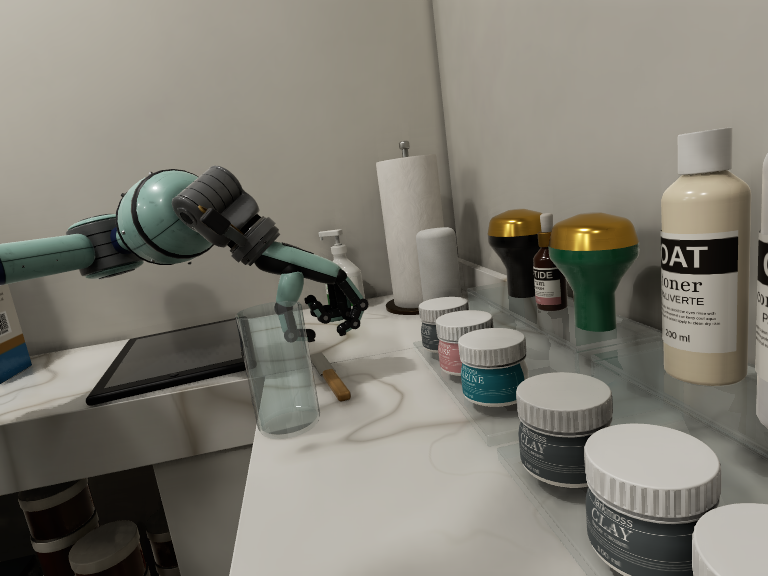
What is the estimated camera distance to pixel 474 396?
0.486 meters

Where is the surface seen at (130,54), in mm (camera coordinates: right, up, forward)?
(-480, 442, 920)

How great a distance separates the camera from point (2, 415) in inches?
26.53

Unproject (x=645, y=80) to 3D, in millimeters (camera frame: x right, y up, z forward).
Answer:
(244, 194, 453)

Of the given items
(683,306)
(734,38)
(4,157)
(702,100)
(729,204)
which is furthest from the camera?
(4,157)

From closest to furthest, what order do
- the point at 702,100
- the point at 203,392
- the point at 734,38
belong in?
the point at 734,38, the point at 702,100, the point at 203,392

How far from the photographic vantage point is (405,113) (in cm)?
102.7

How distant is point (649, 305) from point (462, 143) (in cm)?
56.3

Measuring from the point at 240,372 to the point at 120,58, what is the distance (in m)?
0.659

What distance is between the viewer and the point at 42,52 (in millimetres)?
895

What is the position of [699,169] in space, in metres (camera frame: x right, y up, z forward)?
(0.201, 0.075, 0.310)

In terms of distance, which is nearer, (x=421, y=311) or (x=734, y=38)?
(x=734, y=38)

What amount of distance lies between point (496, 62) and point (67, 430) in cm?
81.6

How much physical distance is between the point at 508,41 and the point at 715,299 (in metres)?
0.534

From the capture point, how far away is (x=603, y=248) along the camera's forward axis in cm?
42.1

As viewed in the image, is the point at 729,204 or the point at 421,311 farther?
the point at 421,311

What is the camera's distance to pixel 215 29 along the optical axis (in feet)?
3.073

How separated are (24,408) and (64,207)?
43.2 centimetres

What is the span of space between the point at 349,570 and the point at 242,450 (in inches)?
17.44

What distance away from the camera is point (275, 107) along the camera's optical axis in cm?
98.1

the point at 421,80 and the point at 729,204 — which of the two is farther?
the point at 421,80

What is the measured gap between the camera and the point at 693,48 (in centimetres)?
39.6

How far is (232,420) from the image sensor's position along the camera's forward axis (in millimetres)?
695
